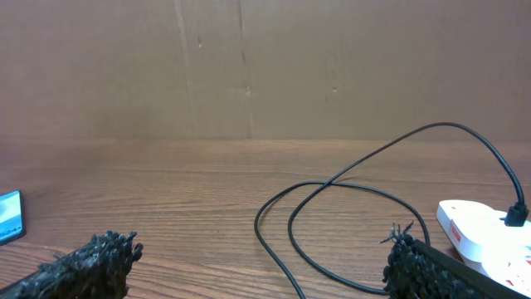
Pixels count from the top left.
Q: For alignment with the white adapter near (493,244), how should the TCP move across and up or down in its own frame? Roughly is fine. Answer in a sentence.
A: The alignment correction needed for the white adapter near (493,244) in the gripper's own frame is 22 cm right and 12 cm down.
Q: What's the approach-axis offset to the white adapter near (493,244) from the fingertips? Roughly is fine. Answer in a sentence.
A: For the fingertips to be even with the white adapter near (493,244), the arm must advance 13 cm.
